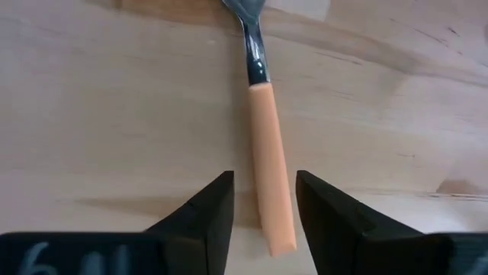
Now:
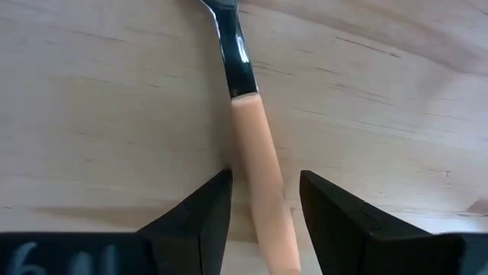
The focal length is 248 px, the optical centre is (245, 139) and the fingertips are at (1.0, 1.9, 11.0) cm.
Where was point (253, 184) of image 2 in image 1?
[260, 171]
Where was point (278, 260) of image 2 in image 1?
[278, 241]
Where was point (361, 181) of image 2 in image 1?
[343, 167]
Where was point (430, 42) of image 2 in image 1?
[380, 51]
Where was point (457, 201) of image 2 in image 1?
[425, 182]
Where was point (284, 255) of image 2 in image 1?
[283, 236]
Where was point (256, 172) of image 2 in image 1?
[262, 159]
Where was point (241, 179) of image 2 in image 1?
[248, 168]
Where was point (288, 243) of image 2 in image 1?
[287, 225]
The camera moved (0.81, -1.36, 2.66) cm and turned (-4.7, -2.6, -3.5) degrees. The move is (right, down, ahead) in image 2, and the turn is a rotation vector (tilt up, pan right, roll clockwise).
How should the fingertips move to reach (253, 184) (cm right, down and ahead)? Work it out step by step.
Same point in image 1: (260, 171)
Lens distortion: small
With the camera's turn undone = (260, 171) rotated by (4.7, 2.6, 3.5) degrees = (270, 152)
Parallax in y = 152 - 184 = -32 px
Pixels from centre = 152 - 139 = 13 px
Depth = (focal length * move down - pixels from centre * move ahead) / parallax = (248 * (-1.36) - 13 * 2.66) / (-32) = (-337.28 - 34.58) / (-32) = -371.86 / (-32) = 11.6 cm
Right of the camera = (x - centre x) * depth / focal length = (253 - 245) * 11.6 / 248 = 0.4 cm
Down from the camera = (y - centre y) * depth / focal length = (184 - 139) * 11.6 / 248 = 2.1 cm
From the fingertips = (right, down, depth) - fingertips = (0.4, 2.1, 11.6) - (1.0, 1.9, 11.0) = (-0.6, 0.2, 0.6) cm
Between the fingers? maybe
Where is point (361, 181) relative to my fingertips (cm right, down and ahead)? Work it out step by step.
Same point in image 1: (343, 167)
Lens distortion: small
With the camera's turn undone = (343, 167) rotated by (4.7, 2.6, 3.5) degrees = (354, 153)
Parallax in y = 153 - 181 = -28 px
Pixels from centre = 153 - 139 = 14 px
Depth = (focal length * move down - pixels from centre * move ahead) / parallax = (248 * (-1.36) - 14 * 2.66) / (-28) = (-337.28 - 37.24) / (-28) = -374.52 / (-28) = 13.4 cm
Right of the camera = (x - centre x) * depth / focal length = (361 - 245) * 13.4 / 248 = 6.3 cm
Down from the camera = (y - centre y) * depth / focal length = (181 - 139) * 13.4 / 248 = 2.3 cm
From the fingertips = (right, down, depth) - fingertips = (6.3, 2.3, 13.4) - (1.0, 1.9, 11.0) = (5.3, 0.4, 2.4) cm
Between the fingers? no
